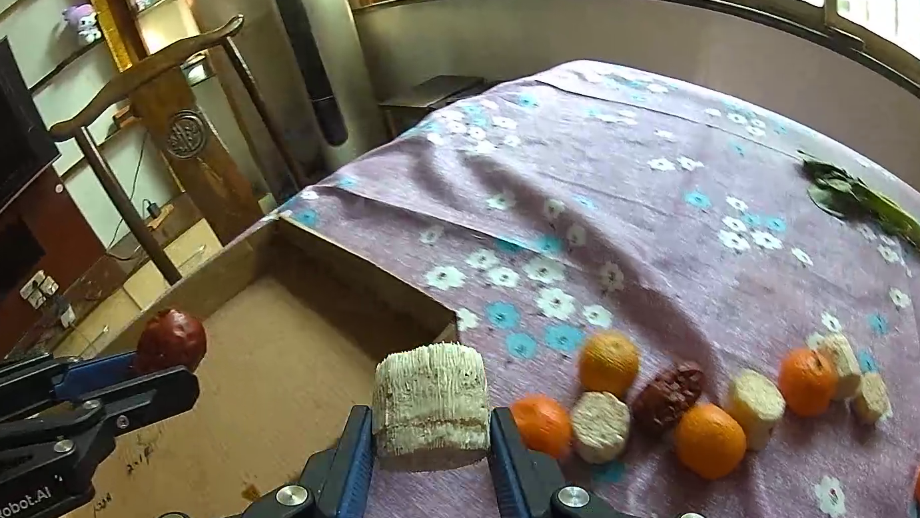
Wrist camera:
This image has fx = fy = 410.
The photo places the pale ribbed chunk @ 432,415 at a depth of 10.4cm.
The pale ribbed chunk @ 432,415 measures 3.3cm across.
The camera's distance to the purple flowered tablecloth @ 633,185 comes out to 31.4cm.
